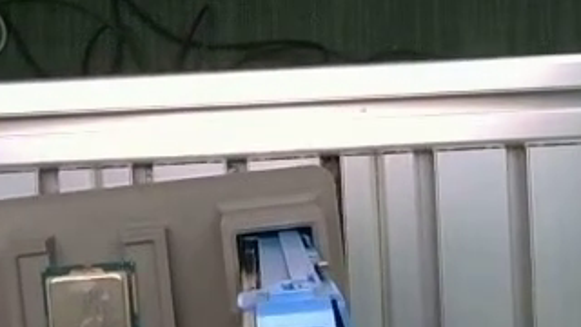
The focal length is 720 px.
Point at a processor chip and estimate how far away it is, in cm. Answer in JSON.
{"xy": [86, 309], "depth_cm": 28.5}
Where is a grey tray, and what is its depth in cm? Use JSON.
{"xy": [46, 215], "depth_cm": 29.7}
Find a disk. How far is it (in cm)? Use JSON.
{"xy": [295, 313], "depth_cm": 15.8}
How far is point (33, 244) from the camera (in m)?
0.29
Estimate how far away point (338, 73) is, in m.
0.31
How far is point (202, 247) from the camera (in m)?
0.30
